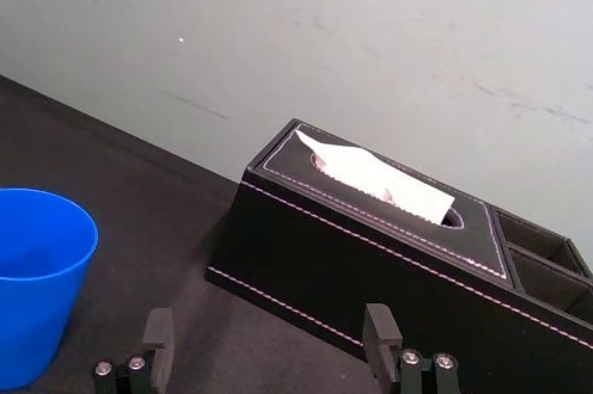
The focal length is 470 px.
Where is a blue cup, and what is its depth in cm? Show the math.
Position in the image: (17, 245)
Edges: (11, 188), (40, 375)
Apparent span = √((40 − 11)² + (375 − 188)²) = 189 px
Physical span ≈ 9.3 cm
Depth = focal length × physical span / apparent span = 470 × 9.3 / 189 = 23.1 cm
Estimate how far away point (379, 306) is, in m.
0.171
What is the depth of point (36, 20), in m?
0.780
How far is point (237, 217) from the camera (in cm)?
30.9
